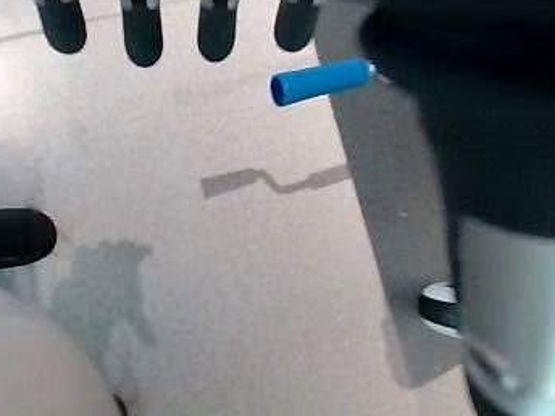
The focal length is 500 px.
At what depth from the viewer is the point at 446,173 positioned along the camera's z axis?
0.287 feet

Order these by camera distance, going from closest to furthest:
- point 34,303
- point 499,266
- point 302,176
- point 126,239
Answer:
point 499,266
point 34,303
point 126,239
point 302,176

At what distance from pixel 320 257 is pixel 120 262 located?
0.292 meters

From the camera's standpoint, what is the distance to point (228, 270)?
68.3cm

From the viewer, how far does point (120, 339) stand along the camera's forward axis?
0.614 m

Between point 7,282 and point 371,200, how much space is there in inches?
20.56

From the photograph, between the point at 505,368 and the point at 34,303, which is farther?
the point at 34,303

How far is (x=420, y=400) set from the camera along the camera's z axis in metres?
0.824

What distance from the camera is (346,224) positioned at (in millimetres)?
767

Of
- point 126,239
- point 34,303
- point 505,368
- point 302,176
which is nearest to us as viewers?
point 505,368

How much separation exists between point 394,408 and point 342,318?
17.2 centimetres

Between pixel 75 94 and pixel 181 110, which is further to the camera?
pixel 181 110

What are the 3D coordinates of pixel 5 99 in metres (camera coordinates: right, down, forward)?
(-0.323, -0.130, 0.561)

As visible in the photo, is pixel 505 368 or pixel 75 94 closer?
pixel 505 368

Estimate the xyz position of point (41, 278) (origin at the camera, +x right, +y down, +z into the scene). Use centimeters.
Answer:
(-28.6, 8.5, 57.0)

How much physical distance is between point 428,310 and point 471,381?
69.0cm

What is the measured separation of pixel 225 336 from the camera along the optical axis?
681mm

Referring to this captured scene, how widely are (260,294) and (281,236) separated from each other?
0.087 m

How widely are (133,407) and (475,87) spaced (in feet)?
2.119

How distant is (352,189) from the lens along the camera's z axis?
0.771 m

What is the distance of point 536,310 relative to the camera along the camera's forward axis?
92 millimetres

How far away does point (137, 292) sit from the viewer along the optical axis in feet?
2.051

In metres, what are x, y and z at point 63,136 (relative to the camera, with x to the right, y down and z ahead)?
(-0.262, -0.089, 0.587)
